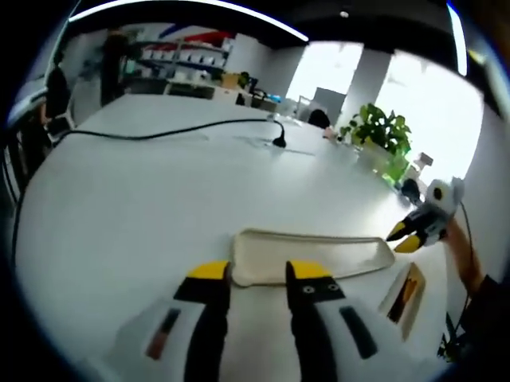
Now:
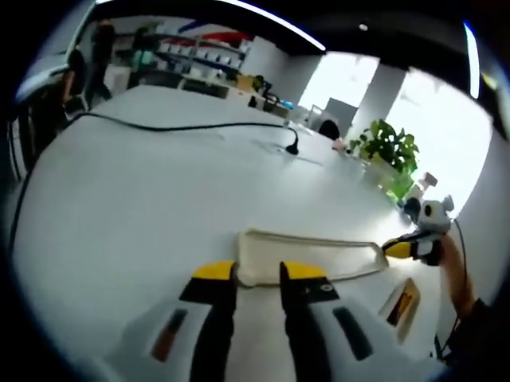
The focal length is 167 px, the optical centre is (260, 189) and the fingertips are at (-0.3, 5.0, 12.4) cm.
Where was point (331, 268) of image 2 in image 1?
[336, 266]
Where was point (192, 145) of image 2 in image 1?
[177, 149]
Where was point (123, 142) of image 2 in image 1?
[111, 155]
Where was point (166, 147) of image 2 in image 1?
[152, 155]
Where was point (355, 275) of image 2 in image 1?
[360, 272]
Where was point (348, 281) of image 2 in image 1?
[353, 278]
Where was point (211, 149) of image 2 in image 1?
[199, 151]
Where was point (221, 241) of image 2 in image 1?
[216, 243]
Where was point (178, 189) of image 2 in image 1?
[166, 196]
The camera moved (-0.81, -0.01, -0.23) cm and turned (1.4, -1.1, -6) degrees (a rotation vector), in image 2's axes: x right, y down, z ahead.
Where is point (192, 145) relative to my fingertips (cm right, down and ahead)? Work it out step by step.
In image 1: (177, 149)
Lens distortion: too large to triangulate
Depth: about 24.8 cm
Right of the camera: about -11.0 cm
Down from the camera: about -7.1 cm
From the fingertips = (right, down, depth) - fingertips = (-11.0, -7.1, 24.8) - (-0.3, 5.0, 12.4) = (-10.7, -12.1, 12.4) cm
Between the fingers? no
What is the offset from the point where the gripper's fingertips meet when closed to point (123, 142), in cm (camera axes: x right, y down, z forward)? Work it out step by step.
In image 1: (111, 155)
Lens distortion: too large to triangulate
Depth: about 17.6 cm
Right of the camera: about -19.9 cm
Down from the camera: about -6.8 cm
From the fingertips = (right, down, depth) - fingertips = (-19.9, -6.8, 17.6) - (-0.3, 5.0, 12.4) = (-19.6, -11.8, 5.2) cm
Between the fingers? no
